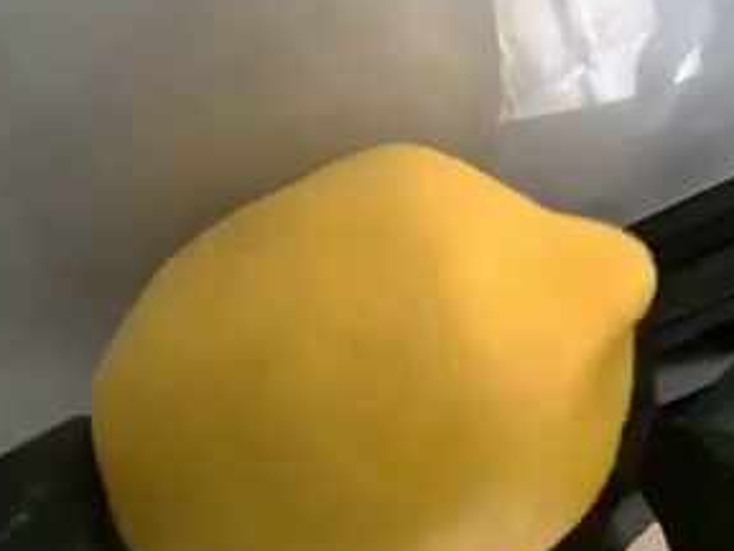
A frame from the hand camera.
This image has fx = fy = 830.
Please tell me the depth of the point at column 304, row 337 as seen from the camera.
[a] 8.1cm [b] 16.3cm [c] 32.6cm [d] 65.3cm
Answer: a
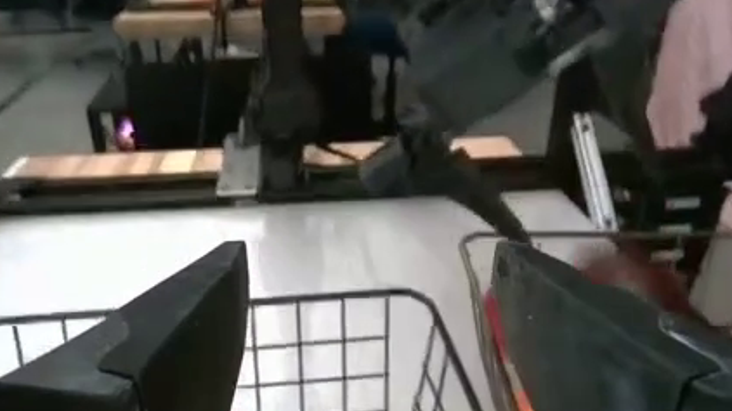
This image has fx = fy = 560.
Please tell me the depth of the point at column 155, row 115 as seen from the camera.
[a] 180.7cm [b] 104.7cm
Answer: a
